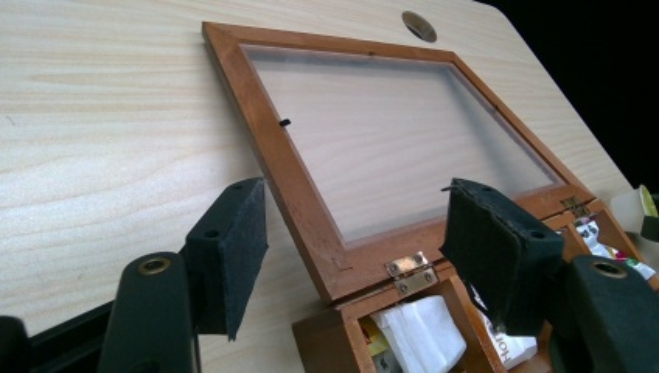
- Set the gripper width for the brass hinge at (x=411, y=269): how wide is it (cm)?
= 1.5
